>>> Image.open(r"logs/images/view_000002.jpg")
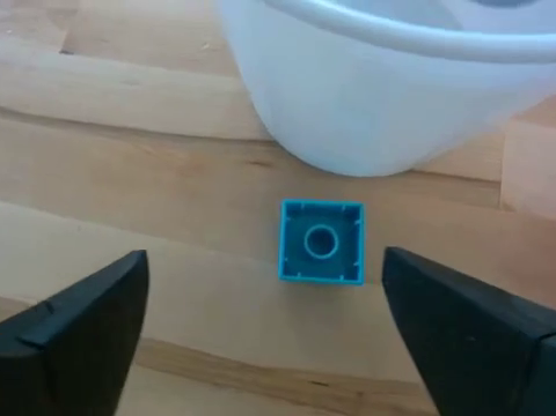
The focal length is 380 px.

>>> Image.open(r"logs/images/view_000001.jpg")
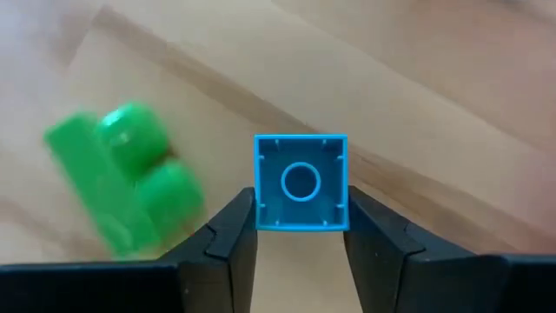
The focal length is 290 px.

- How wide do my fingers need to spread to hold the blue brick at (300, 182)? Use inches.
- about 1.2 in
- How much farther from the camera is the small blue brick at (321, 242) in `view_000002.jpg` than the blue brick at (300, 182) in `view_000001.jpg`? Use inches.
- 2.1 in
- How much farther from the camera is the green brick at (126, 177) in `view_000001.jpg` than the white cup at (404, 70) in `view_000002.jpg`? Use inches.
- 1.7 in
